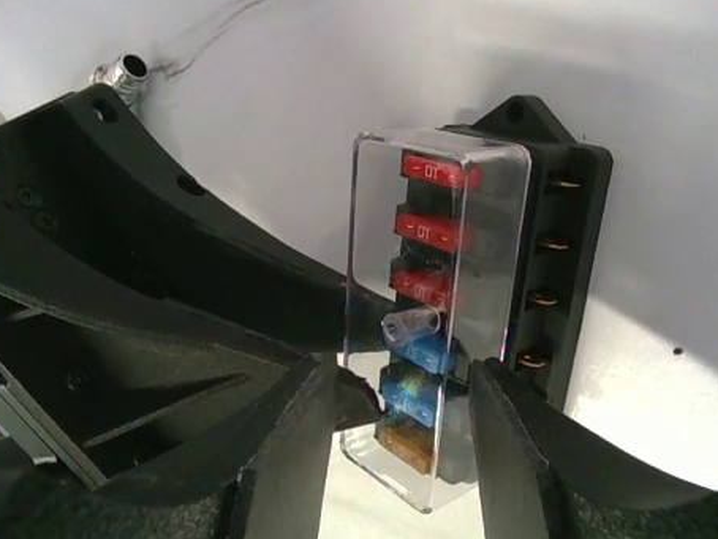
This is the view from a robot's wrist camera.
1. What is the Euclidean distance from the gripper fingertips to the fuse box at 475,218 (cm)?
4.1cm
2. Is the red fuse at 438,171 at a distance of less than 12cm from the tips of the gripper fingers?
Yes
